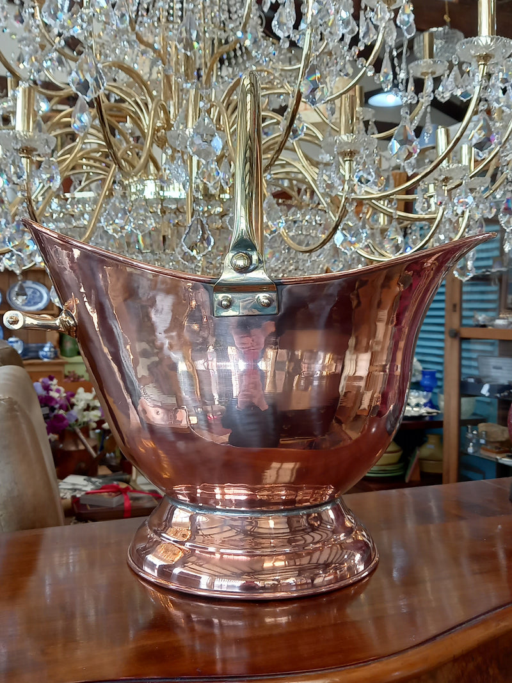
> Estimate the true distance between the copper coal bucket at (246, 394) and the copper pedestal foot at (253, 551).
Around 0.148 meters.
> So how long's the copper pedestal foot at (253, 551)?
Around 0.229 meters.
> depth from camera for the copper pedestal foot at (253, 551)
Around 0.859 meters.
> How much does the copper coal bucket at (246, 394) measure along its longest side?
Around 0.470 meters.
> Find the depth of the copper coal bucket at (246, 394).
Around 0.837 meters.
